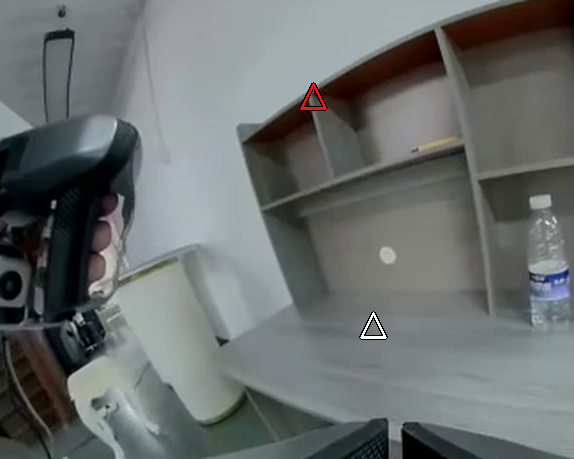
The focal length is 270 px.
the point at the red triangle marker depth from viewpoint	607 mm
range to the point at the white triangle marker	542 mm
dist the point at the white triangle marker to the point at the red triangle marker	536 mm
